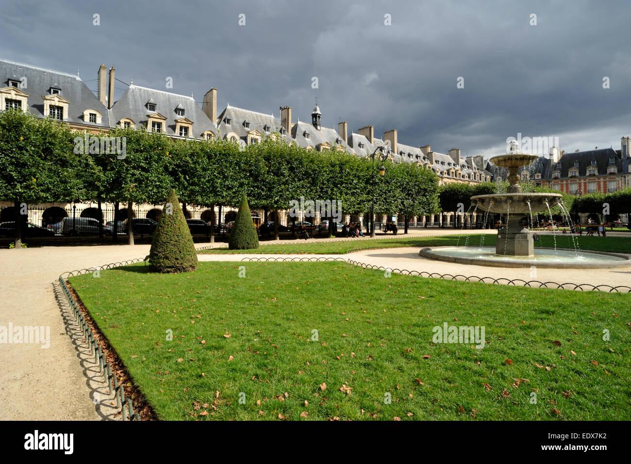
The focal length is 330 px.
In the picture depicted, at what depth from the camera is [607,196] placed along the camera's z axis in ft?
157

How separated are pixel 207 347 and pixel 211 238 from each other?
19.3 m

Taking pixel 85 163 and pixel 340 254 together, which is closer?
pixel 340 254

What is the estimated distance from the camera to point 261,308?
20.6 feet

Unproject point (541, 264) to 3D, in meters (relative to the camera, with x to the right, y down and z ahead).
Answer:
(6.56, 0.95, 9.58)

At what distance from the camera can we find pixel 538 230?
39.3m

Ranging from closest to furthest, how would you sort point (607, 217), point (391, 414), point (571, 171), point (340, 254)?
point (391, 414)
point (340, 254)
point (607, 217)
point (571, 171)

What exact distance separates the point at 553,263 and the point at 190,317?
987cm

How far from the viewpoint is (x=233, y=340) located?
4.78 meters

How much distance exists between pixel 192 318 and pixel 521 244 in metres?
11.3

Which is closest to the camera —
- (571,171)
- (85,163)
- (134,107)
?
(85,163)

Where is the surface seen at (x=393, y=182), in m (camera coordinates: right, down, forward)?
(7.78, -4.92, 32.94)

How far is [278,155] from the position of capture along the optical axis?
2584 centimetres

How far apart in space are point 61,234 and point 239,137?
22.0 m

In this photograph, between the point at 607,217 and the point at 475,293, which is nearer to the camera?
the point at 475,293

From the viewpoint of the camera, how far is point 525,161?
12391 mm

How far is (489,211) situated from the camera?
40.9 feet

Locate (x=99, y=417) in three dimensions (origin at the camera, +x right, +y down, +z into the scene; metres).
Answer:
(-2.08, 1.79, 3.18)

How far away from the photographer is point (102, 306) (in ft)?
21.7

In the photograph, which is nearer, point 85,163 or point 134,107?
point 85,163

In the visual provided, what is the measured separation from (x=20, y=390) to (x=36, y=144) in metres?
20.9

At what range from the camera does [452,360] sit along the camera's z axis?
402cm
